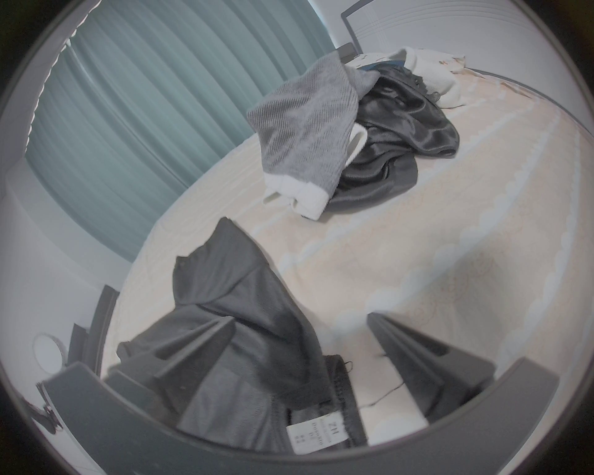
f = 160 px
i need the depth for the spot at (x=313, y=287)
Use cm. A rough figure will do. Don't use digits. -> thirteen centimetres
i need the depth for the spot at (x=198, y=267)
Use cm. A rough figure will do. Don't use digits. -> twenty-three centimetres
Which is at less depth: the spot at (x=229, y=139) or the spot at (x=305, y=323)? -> the spot at (x=305, y=323)
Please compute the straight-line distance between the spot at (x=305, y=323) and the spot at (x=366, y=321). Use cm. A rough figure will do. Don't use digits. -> five centimetres
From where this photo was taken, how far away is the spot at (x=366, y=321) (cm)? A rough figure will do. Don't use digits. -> ten centimetres
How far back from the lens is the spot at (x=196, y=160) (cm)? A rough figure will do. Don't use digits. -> one hundred thirteen centimetres
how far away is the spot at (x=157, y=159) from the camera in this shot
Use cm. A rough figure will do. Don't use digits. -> one hundred centimetres
